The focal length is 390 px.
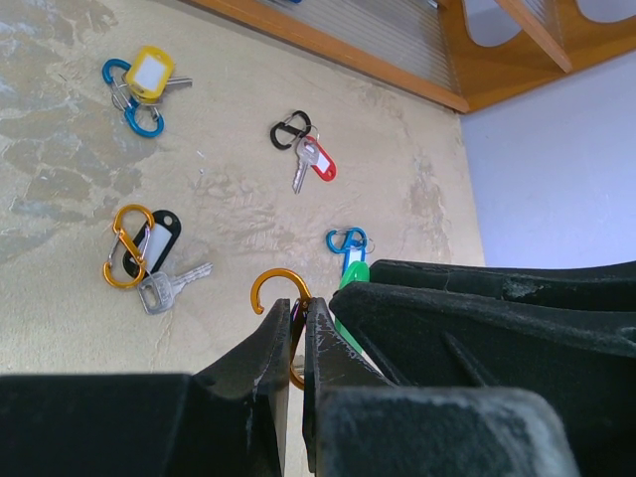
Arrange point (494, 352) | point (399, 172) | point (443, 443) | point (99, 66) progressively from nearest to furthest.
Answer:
point (443, 443)
point (494, 352)
point (99, 66)
point (399, 172)

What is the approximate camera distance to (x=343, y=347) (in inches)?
3.72

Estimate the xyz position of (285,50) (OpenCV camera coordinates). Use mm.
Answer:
(-34, -176, 353)

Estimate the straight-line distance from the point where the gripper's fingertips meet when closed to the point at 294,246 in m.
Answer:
0.181

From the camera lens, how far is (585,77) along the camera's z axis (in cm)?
50.3

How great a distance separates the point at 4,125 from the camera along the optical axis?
200 millimetres

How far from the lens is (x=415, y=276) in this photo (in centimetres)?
13.7

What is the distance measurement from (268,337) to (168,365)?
17.0 cm

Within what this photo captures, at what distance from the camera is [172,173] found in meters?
0.261

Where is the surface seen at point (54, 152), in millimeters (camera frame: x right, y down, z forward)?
(-150, -50, 213)

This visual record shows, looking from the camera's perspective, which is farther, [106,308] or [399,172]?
[399,172]

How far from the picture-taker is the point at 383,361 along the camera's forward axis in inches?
4.76

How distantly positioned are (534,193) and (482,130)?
0.411ft

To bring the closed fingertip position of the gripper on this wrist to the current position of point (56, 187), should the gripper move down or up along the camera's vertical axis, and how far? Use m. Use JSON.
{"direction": "up", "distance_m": 0.055}

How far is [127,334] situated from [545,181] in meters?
0.556

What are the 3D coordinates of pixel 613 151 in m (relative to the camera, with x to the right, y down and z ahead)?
(0.372, -0.116, 0.489)

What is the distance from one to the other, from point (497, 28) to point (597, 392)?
1.948 ft

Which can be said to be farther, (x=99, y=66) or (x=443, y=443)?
(x=99, y=66)

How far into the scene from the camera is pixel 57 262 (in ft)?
0.680

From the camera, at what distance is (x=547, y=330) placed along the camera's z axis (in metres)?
0.093

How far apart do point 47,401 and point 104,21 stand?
11.26 inches

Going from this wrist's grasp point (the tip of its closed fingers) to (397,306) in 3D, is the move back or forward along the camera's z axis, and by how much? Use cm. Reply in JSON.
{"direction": "back", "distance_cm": 3.3}

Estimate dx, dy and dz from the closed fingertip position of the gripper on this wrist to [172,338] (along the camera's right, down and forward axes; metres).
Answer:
(-0.088, 0.037, 0.097)

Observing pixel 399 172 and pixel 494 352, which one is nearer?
pixel 494 352

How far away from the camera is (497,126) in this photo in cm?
58.4

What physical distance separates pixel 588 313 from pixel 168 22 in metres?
0.306

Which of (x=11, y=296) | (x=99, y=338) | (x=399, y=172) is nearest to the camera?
(x=11, y=296)
